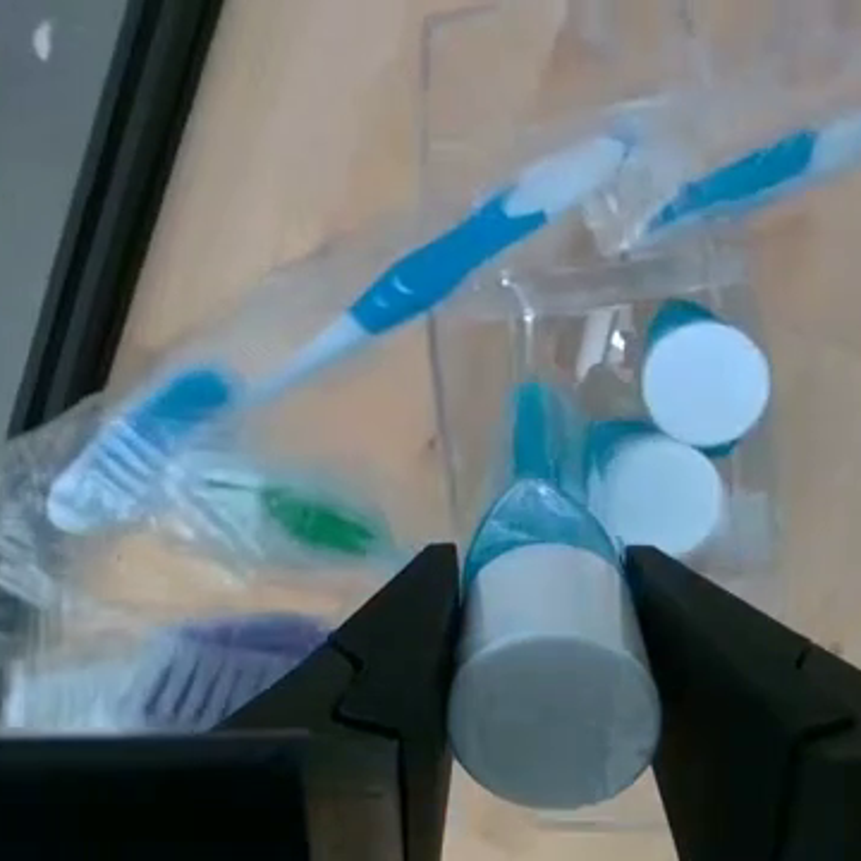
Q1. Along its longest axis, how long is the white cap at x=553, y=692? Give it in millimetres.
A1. About 27 mm.

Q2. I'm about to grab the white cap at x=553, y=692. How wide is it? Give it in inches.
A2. About 0.7 in.

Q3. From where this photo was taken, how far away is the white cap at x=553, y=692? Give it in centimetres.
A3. About 7.5 cm.

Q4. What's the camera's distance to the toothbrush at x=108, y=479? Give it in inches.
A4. About 10.7 in.

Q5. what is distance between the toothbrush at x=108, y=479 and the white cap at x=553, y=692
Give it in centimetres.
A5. About 24.0 cm.

